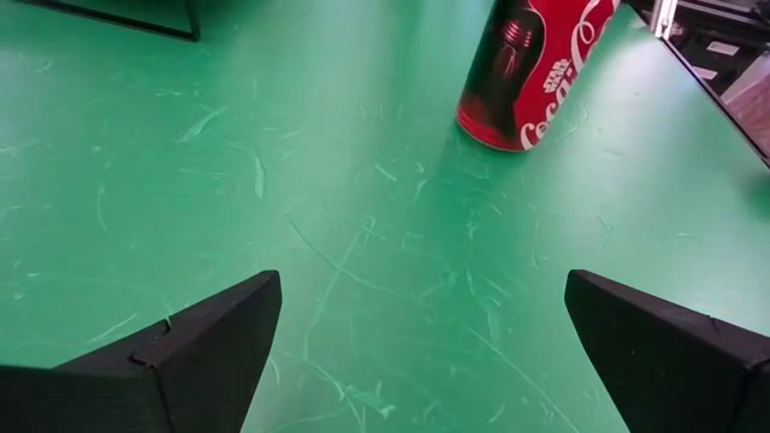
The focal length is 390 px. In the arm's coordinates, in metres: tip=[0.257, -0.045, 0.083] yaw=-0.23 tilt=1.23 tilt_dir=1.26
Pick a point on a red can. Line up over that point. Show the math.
Red can: pixel (529, 72)
Going straight down, the gripper lands at: (376, 401)
Error right in the picture ≈ 0.073 m
Error up in the picture ≈ 0.165 m
Picture right, in the arm's axes = (cos(yaw), sin(yaw)) = (cos(-0.23), sin(-0.23)) = (0.974, -0.228)
Picture up, in the arm's axes = (-sin(yaw), cos(yaw)) = (0.228, 0.974)
Move = error right * picture right + error up * picture up = 0.073 * (0.974, -0.228) + 0.165 * (0.228, 0.974) = (0.109, 0.144) m
Goal = tip + move = (0.257, -0.045) + (0.109, 0.144) = (0.366, 0.099) m
Distance to move = sqrt(0.109^2 + 0.144^2) = 0.181 m
Lined up already (within 0.02 m)? 0.181 >= 0.02, so no
